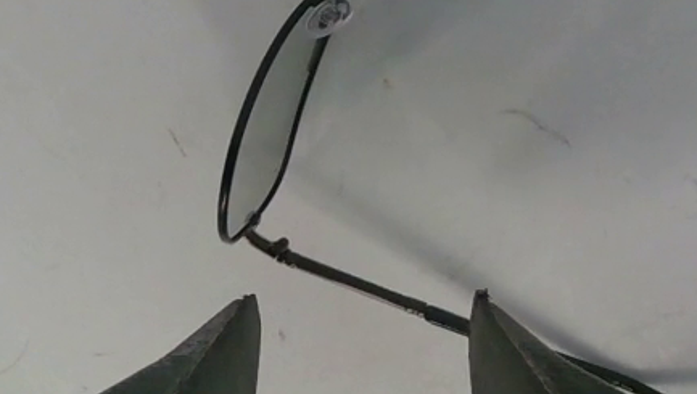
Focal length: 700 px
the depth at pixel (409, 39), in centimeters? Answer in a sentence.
In camera coordinates, pixel (409, 39) has a depth of 17.7cm.
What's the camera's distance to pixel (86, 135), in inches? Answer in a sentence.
From the viewpoint of this photo, pixel (86, 135) is 8.8in away.
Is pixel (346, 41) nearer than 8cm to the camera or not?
Nope.
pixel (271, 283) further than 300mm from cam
Nope.
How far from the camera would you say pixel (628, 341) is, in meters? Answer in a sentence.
Measured from the camera, pixel (628, 341) is 0.176m away.
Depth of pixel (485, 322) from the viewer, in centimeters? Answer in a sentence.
In this image, the depth of pixel (485, 322) is roughly 13.1cm.
